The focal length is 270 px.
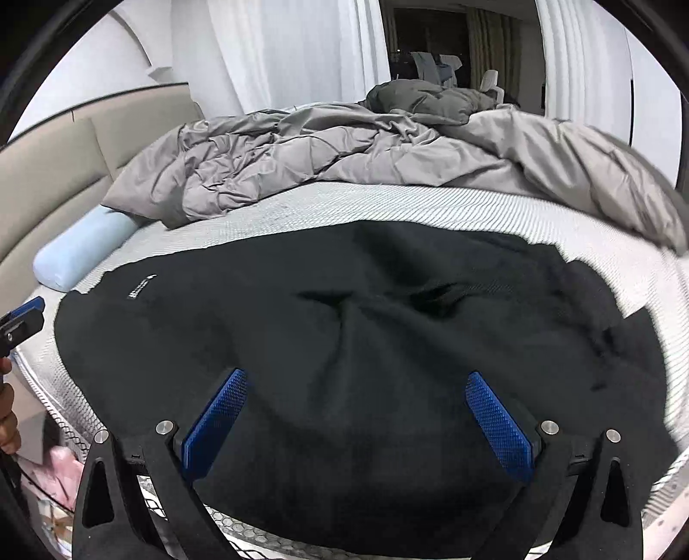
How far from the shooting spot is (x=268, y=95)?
1757 mm

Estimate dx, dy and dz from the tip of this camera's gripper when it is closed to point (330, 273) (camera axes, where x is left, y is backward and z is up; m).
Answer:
(0.027, -0.175, 0.060)

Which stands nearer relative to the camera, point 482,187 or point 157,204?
point 482,187

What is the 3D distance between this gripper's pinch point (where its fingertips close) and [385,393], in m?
0.04

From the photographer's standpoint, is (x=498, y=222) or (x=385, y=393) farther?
(x=498, y=222)

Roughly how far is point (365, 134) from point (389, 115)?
9.4cm

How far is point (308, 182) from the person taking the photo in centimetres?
72.7

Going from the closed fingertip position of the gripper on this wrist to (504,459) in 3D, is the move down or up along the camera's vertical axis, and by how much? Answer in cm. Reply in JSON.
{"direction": "down", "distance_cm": 2.0}

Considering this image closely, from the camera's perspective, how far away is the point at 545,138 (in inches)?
16.02

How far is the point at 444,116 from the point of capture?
22.75 inches

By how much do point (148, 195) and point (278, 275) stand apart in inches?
32.14

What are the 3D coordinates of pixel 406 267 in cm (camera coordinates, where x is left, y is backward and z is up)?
(-5.5, -27.0, 2.8)

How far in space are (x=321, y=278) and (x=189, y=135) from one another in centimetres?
100.1

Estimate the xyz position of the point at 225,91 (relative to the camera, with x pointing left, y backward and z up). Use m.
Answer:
(1.185, -1.667, 1.868)

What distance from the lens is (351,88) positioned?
5.401 ft

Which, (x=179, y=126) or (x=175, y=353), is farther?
(x=179, y=126)

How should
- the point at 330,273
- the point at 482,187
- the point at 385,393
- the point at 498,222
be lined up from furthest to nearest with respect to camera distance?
the point at 482,187 → the point at 498,222 → the point at 330,273 → the point at 385,393

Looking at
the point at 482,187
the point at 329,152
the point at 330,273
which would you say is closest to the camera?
the point at 330,273

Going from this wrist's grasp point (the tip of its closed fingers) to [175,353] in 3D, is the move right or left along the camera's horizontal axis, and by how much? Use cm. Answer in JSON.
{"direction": "left", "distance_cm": 18.4}

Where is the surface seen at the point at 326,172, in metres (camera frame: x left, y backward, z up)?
(0.078, -0.699, 0.351)

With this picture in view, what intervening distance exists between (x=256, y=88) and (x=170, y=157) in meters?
1.59

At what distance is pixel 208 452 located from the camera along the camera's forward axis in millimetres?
66

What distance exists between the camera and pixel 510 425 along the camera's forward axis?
67 millimetres

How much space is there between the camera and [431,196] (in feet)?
1.78

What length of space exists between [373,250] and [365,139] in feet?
1.72

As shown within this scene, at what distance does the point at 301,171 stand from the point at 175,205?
16.00 inches

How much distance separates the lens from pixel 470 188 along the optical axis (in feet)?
1.85
